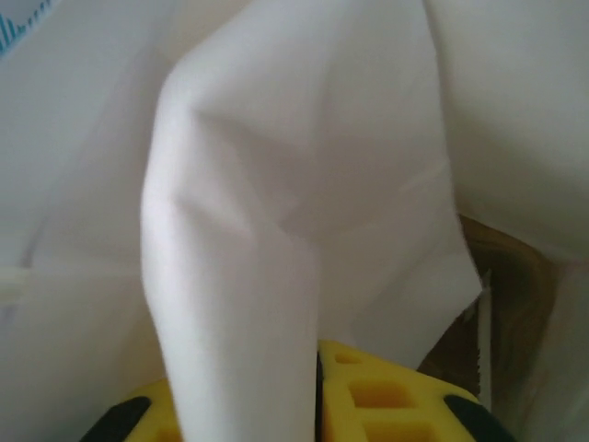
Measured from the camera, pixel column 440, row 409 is 58 millimetres away.
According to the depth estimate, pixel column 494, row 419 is 56 millimetres from the camera.
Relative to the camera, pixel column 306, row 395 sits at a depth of 63 millimetres.
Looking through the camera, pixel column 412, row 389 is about 65 millimetres away.
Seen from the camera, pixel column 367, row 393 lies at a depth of 70 millimetres.
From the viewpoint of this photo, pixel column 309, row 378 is 66 millimetres away.
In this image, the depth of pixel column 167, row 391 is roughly 65 millimetres.
